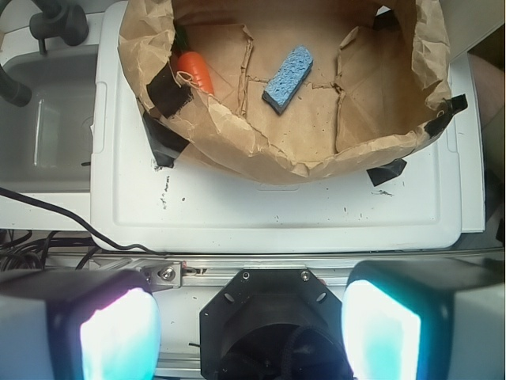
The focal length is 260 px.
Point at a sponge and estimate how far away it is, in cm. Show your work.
Location: (288, 78)
Endpoints: (270, 105), (307, 49)
Span in pixels = √((307 - 270)² + (105 - 49)²) = 67 px
Real span ≈ 6.9 cm
Distance = focal length × real span / span in pixels = 260 × 6.9 / 67 = 26.8 cm
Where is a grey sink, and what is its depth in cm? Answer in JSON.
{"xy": [44, 119], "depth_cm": 36.3}
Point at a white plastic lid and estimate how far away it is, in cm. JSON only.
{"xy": [277, 214], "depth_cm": 27.5}
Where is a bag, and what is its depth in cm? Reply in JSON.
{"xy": [261, 151], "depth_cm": 15.4}
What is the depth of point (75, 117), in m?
0.36
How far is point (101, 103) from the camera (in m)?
0.29
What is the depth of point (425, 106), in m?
0.19
